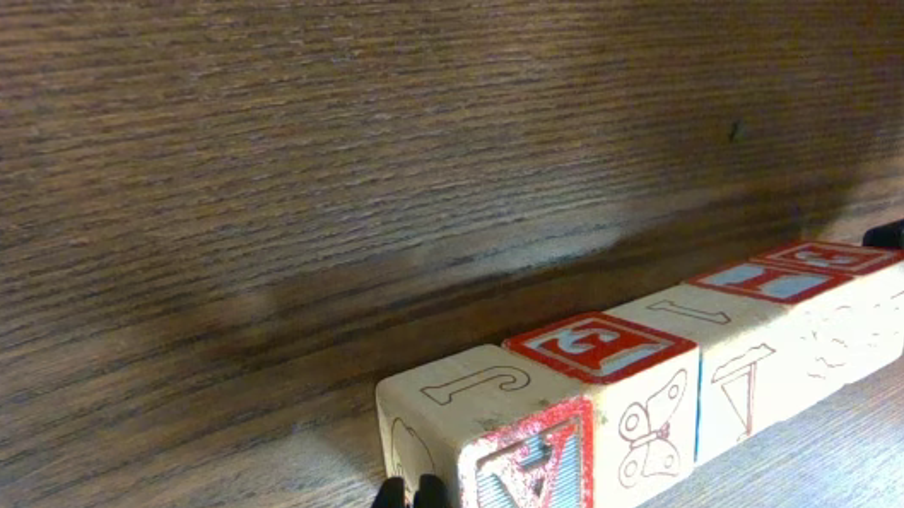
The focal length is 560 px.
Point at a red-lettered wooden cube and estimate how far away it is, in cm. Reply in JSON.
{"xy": [629, 361], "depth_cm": 10.9}
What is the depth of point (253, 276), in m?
0.096
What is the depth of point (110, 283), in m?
0.086
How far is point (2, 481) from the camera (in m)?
0.084
